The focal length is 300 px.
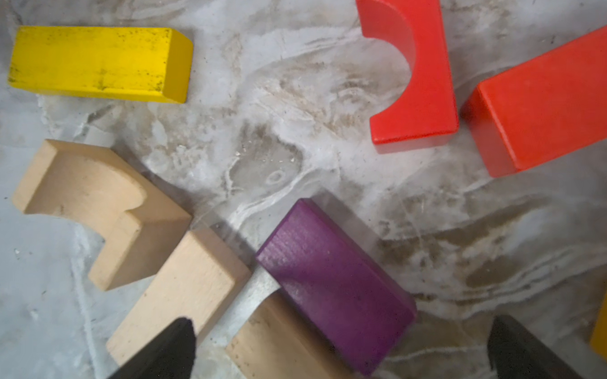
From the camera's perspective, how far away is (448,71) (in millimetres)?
90

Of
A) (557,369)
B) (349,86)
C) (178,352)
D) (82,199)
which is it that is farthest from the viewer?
(82,199)

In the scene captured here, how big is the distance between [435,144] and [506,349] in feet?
0.21

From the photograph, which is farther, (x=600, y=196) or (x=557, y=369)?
(x=600, y=196)

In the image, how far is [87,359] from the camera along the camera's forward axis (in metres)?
0.17

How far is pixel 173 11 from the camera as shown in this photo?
0.16m

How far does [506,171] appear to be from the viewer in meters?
0.09

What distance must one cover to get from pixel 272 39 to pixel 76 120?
0.11m

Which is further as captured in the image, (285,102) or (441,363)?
(285,102)

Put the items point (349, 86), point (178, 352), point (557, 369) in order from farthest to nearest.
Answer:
point (349, 86) → point (178, 352) → point (557, 369)

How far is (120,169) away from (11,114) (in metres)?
0.09

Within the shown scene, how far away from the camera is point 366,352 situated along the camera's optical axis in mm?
111

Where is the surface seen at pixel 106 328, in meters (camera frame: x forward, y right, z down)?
(0.165, -0.091, 0.060)

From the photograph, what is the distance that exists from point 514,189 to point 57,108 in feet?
0.74

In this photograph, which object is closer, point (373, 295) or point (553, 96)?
point (553, 96)

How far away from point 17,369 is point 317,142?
18.3 centimetres

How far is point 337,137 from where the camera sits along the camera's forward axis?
13.0 cm

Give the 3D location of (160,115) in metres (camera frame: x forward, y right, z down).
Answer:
(0.159, -0.069, -0.035)

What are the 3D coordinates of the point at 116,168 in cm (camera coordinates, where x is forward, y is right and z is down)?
(15.3, -8.4, -1.0)

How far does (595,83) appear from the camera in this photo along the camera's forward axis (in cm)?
7.6

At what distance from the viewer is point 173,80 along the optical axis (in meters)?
0.14

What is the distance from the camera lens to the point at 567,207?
102 millimetres

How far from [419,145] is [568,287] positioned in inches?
2.85
